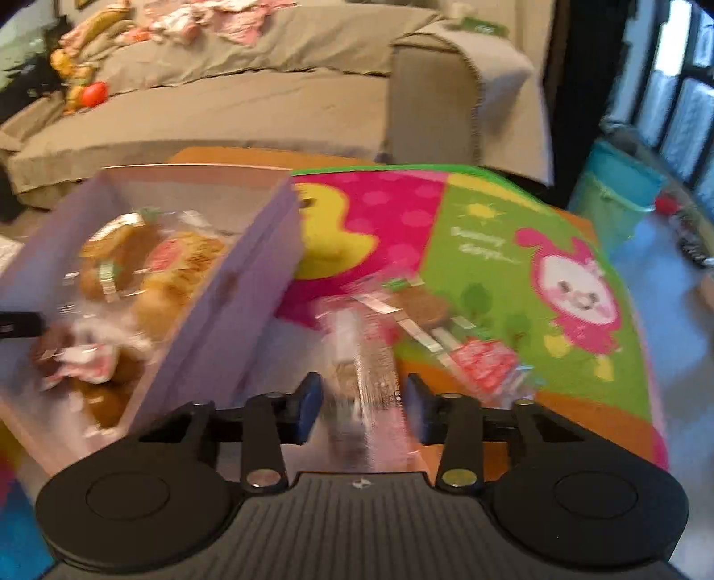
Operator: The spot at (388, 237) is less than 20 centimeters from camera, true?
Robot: no
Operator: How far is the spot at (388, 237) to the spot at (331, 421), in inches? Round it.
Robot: approx. 6 inches
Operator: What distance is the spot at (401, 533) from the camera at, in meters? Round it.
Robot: approx. 0.04 meters
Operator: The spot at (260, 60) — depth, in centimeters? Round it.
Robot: approx. 97 centimeters
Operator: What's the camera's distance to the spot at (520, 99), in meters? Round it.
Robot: approx. 0.41 meters
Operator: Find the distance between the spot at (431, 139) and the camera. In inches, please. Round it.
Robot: approx. 21 inches
